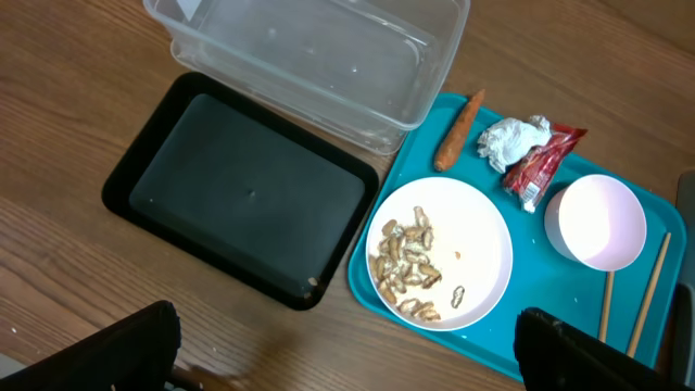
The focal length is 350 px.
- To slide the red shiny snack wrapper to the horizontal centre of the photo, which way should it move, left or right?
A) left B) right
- A
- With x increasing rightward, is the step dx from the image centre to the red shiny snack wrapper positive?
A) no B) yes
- B
